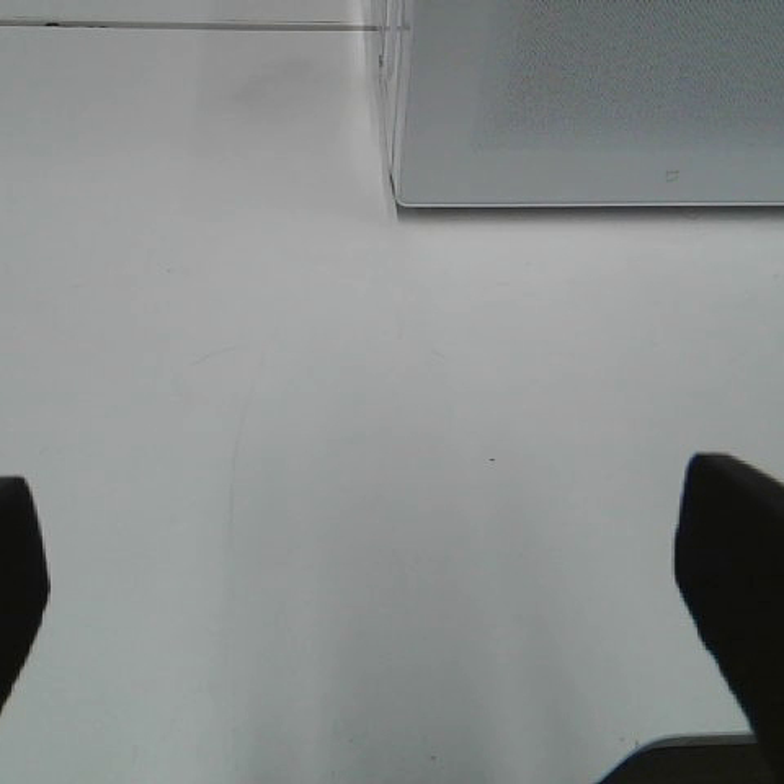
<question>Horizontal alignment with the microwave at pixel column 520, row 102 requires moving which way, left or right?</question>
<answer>right</answer>
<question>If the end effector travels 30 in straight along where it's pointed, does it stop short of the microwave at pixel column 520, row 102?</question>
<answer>no</answer>
